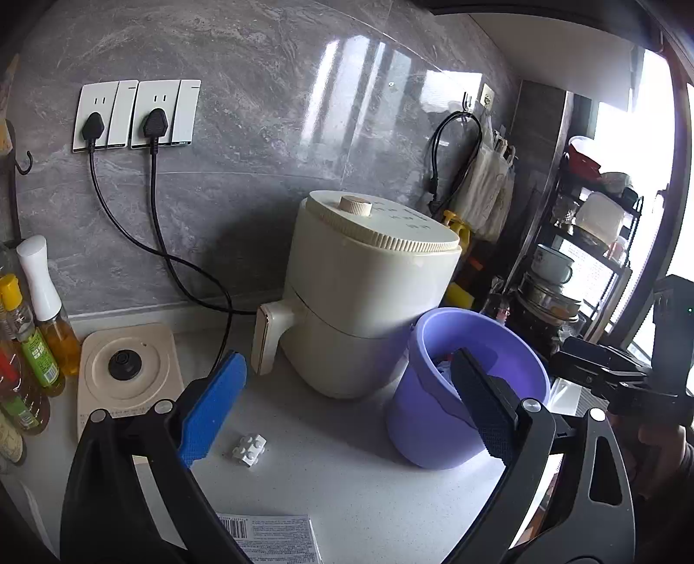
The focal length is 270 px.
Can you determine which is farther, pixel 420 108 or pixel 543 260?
pixel 543 260

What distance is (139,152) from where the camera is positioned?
0.774 feet

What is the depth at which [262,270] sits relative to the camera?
45.1cm

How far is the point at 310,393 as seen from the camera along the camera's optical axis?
14.56 inches

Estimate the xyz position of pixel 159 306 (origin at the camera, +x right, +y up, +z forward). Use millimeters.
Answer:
(-305, -47, 359)

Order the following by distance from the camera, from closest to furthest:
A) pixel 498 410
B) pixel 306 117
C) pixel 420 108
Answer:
pixel 498 410
pixel 306 117
pixel 420 108

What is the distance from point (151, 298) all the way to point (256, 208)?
0.227 metres

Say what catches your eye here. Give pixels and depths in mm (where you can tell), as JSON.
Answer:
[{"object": "barcode", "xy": [235, 528]}, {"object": "basin", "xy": [433, 416], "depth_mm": 242}, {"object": "small white toy brick", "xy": [249, 449], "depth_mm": 244}, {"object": "wall sockets", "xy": [139, 115]}, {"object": "cream air fryer", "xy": [369, 295], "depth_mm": 277}]

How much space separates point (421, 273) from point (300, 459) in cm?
26.8

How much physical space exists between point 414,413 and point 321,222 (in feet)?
0.791

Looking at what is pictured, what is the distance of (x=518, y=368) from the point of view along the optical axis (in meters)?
0.306

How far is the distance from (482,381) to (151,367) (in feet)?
1.266

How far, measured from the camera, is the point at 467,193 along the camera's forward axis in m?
0.591

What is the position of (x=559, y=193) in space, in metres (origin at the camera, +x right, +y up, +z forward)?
(0.624, 0.247, 0.567)

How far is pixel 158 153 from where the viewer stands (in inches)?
10.04

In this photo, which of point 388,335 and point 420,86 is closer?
point 388,335

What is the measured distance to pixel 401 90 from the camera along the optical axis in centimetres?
40.4

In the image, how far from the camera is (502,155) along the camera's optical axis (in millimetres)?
558
